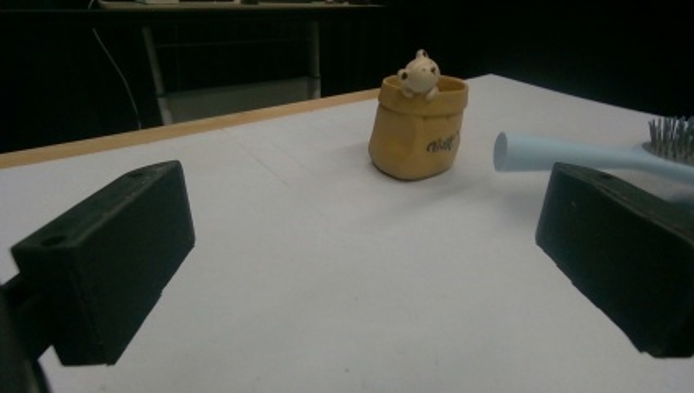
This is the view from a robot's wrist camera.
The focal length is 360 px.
the spot at (360, 61) depth value (centimeters) ... 195.8
the spot at (4, 131) depth from viewpoint (centimeters) ... 130.9
nearer item, the spot at (329, 349) vs the spot at (496, 58) ... spot at (329, 349)
viewer distance to the spot at (436, 302) (centimeters) ... 19.9
measured distance the spot at (549, 131) to the spot at (496, 58) (centimeters) ... 61.3
camera-nearest of the spot at (485, 356) and the spot at (549, 131) ... spot at (485, 356)
